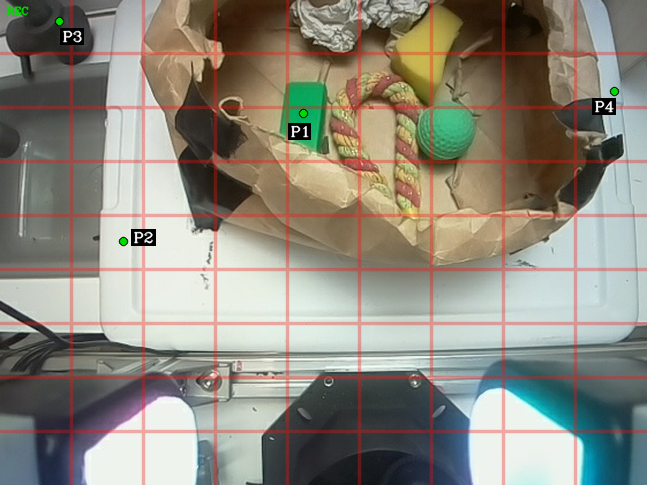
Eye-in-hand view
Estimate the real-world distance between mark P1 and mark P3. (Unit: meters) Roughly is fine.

0.21 m.

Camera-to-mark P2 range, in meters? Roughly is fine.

0.29 m.

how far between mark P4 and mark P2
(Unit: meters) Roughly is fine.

0.40 m.

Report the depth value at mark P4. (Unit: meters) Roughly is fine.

0.28 m.

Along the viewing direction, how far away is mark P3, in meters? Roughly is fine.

0.29 m.

